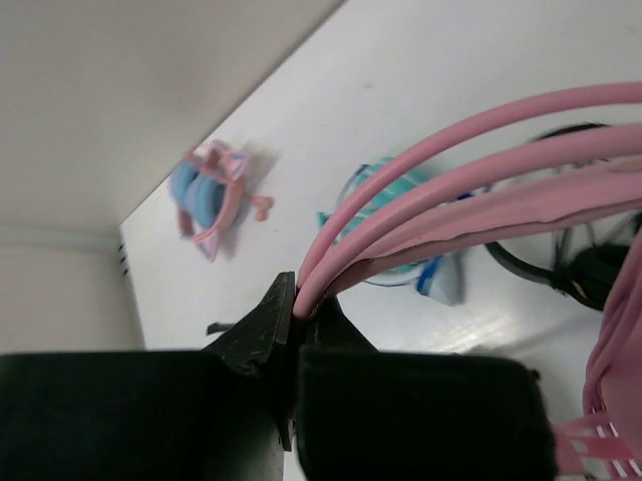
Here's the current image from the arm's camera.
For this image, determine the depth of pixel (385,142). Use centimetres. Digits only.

50.0

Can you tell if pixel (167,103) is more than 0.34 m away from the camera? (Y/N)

Y.

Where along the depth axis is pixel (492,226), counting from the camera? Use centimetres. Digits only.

9.6

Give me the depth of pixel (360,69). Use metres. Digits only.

0.537

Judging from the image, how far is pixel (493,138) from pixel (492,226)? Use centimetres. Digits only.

37.8

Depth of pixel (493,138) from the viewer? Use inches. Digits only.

16.8

